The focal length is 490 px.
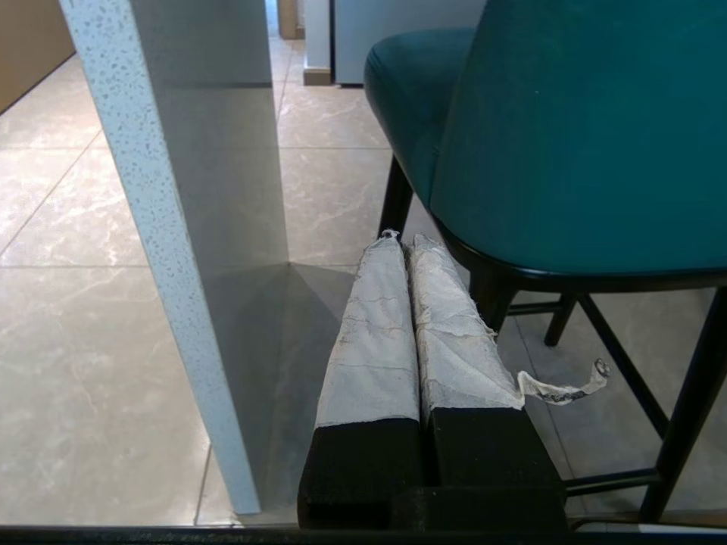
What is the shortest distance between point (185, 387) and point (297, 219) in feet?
1.897

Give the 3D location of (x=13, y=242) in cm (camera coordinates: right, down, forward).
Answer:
(-88.7, -7.5, 123.0)

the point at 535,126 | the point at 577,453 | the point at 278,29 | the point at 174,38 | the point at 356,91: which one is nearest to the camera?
the point at 535,126

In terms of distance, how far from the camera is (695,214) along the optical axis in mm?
314

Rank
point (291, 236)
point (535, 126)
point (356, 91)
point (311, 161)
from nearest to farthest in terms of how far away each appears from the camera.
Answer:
point (535, 126), point (291, 236), point (311, 161), point (356, 91)

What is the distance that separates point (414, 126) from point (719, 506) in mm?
816

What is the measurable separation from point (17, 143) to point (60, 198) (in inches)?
17.20

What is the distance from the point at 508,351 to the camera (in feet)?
3.368

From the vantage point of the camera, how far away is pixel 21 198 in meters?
1.382

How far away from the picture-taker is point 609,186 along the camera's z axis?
29.8 centimetres

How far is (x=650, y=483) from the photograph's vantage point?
0.689 m

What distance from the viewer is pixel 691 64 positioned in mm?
240

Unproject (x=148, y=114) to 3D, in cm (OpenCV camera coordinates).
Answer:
(-14.4, -10.5, 32.6)

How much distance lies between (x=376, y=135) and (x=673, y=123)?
152.8 cm

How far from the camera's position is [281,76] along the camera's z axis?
6.932 ft

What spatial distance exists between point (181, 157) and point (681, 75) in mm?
325

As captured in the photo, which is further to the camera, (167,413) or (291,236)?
(291,236)

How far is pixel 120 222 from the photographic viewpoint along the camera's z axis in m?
1.297

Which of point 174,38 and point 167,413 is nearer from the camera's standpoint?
point 174,38

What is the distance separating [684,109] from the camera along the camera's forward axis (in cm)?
25.7

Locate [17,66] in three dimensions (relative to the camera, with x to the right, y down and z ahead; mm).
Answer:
(-1343, -801, 1892)

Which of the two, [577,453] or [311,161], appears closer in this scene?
[577,453]

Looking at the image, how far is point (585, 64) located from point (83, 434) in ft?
3.052
